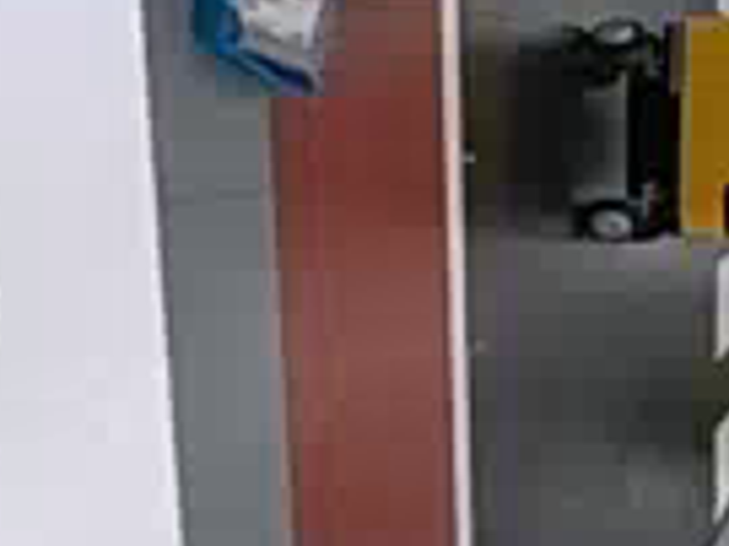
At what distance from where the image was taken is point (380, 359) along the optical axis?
8.875ft

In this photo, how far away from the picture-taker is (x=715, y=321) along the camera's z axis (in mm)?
6488

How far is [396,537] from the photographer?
9.205 feet

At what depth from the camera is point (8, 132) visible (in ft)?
1.665

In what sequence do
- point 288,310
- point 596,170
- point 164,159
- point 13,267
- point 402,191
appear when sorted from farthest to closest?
point 596,170 > point 402,191 > point 288,310 > point 164,159 > point 13,267

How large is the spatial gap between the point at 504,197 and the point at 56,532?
2977 millimetres

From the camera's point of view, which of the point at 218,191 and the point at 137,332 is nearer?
the point at 137,332

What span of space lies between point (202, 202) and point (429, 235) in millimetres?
999

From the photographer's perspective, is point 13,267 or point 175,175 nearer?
point 13,267

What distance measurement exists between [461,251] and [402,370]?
464 mm

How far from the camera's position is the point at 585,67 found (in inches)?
162.82

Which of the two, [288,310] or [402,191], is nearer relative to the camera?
[288,310]

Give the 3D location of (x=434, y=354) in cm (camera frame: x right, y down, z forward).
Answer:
(17.9, 20.8, 298.8)

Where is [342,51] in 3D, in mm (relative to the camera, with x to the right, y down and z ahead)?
(-46, -467, 2491)

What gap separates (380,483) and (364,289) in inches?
18.35

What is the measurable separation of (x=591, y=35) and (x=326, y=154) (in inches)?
75.22

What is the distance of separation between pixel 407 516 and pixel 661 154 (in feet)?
5.784

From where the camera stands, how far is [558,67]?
3.878 metres

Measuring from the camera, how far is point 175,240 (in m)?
1.966

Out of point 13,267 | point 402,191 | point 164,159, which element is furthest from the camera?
point 402,191

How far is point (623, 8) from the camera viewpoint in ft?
15.153

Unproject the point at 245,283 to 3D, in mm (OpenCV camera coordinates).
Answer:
(-220, 21, 2169)

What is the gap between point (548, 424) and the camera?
3.848m
